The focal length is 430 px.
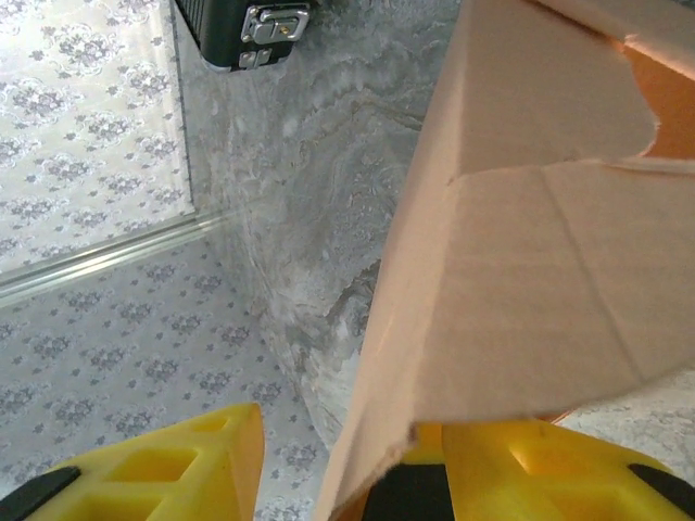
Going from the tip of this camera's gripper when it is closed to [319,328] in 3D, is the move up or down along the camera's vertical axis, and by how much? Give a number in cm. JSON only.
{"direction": "down", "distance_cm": 3.9}

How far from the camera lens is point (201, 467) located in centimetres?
6.5

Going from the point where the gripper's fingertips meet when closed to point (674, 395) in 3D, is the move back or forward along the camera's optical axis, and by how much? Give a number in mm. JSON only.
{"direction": "forward", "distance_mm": 75}

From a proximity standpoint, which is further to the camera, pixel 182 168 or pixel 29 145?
pixel 182 168

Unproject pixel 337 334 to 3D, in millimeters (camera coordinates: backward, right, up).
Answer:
(-435, -12, -76)

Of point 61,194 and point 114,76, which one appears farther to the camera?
point 61,194

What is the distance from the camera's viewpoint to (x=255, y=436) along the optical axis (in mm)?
87

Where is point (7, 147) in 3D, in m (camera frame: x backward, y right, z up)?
(-0.527, -0.429, 0.143)

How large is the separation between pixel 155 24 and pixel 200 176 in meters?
0.21

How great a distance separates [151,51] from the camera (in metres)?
0.53

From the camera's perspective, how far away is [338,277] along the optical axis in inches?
15.04

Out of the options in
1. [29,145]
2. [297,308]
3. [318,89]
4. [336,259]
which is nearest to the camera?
[318,89]

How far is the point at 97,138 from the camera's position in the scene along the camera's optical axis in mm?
583

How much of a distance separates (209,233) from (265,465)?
1.297ft

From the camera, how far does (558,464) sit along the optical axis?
0.233 feet

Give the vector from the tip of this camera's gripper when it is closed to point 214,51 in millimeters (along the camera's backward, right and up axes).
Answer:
(-166, -84, 165)

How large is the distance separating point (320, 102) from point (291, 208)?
0.434 ft

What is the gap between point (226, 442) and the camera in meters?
0.07

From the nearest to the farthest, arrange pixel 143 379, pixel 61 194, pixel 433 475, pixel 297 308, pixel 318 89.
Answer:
pixel 433 475 → pixel 318 89 → pixel 297 308 → pixel 61 194 → pixel 143 379

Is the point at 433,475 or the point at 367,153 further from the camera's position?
the point at 367,153

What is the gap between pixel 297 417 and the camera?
69.2cm

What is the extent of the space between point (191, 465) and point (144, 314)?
2.437 ft

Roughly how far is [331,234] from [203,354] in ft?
1.51

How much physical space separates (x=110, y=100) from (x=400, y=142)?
47.9cm

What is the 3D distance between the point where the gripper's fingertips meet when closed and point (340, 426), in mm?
479

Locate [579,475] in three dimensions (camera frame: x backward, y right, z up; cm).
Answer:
(-6.2, 3.4, -3.2)

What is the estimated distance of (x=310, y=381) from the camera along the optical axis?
571 mm
